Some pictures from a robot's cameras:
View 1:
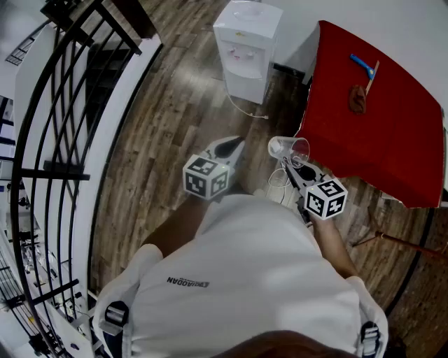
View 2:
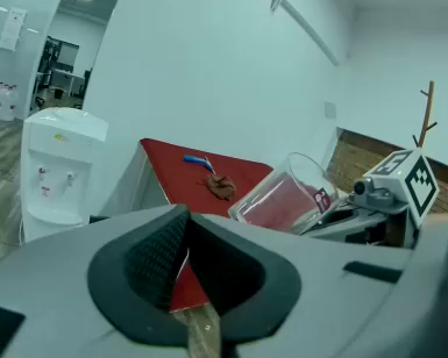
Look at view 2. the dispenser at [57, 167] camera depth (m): 0.469
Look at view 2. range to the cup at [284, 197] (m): 0.176
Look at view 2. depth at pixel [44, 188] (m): 0.488
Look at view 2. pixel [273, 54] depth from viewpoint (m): 1.178
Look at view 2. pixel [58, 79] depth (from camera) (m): 2.731
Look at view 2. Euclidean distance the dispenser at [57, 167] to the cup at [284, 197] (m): 0.715
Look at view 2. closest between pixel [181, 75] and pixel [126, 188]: pixel [181, 75]
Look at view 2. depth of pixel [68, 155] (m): 0.461
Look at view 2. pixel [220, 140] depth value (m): 1.292
